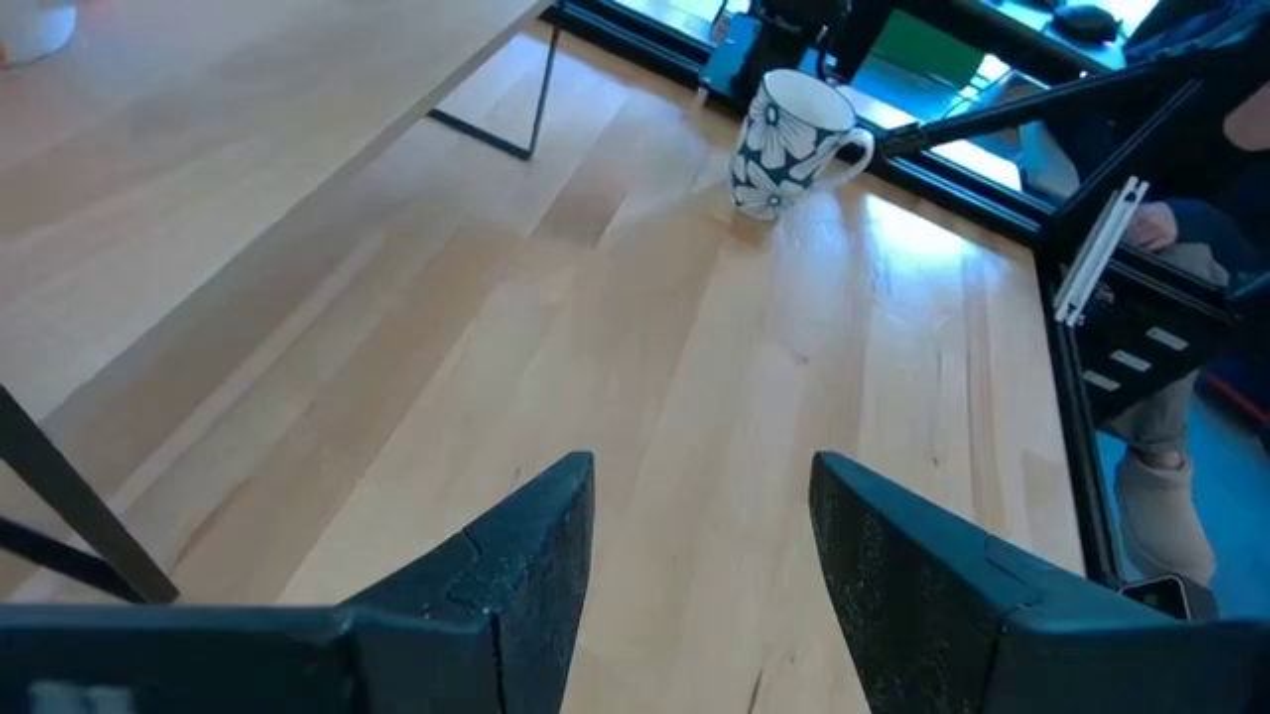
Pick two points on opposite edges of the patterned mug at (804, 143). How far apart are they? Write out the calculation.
True span ~ 12.2 cm
Endpoints: (766, 219), (832, 88)
Span in pixels = sqrt((832 - 766)**2 + (219 - 88)**2) = 147 px
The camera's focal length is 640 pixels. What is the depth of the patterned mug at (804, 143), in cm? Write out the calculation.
Distance = focal length * true span / span in pixels = 640 * 12.2 / 147 = 53.1 cm
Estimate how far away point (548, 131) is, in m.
0.581
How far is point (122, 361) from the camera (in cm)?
20.2
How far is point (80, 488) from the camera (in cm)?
20.9
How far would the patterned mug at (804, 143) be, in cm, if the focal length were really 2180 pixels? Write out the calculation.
Distance = focal length * true span / span in pixels = 2180 * 12.2 / 147 = 180.9 cm
